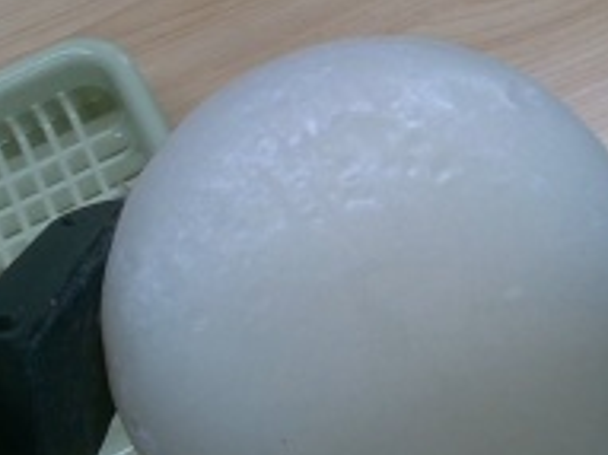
What is the true 3D distance from the spot at (354,132) to the spot at (157,74)?

About 180 millimetres.

Which one is less deep in the scene, the spot at (157,74) or the spot at (354,132)?

The spot at (354,132).

What's the distance from my viewpoint to the spot at (157,354)?

About 74 millimetres.

the camera and the spot at (555,275) less than 30 millimetres apart?

No.

Which is the more faraway one, the spot at (475,316) or the spot at (154,122)?

The spot at (154,122).

